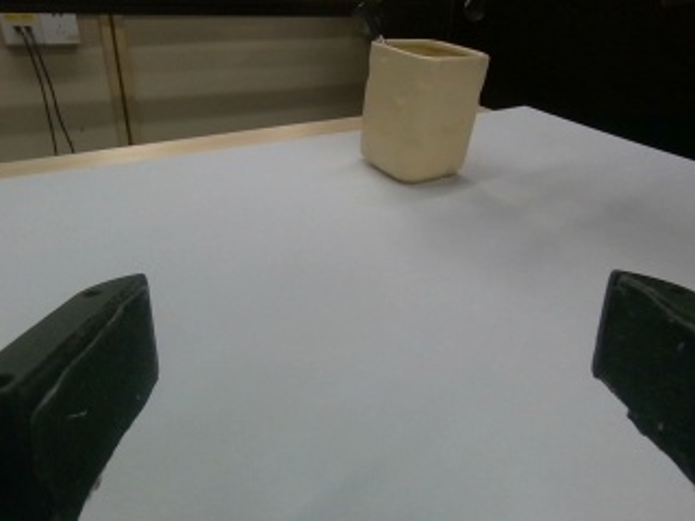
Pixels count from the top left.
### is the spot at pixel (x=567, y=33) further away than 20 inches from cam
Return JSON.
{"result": true}

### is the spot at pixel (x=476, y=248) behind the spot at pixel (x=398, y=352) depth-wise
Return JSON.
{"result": true}

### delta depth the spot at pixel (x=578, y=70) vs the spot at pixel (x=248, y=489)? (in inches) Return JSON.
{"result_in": 33.1}

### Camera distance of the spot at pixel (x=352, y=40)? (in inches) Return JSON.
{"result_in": 69.3}

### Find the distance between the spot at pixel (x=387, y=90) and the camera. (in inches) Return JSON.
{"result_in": 15.7}

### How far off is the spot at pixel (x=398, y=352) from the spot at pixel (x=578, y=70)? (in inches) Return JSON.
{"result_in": 39.6}

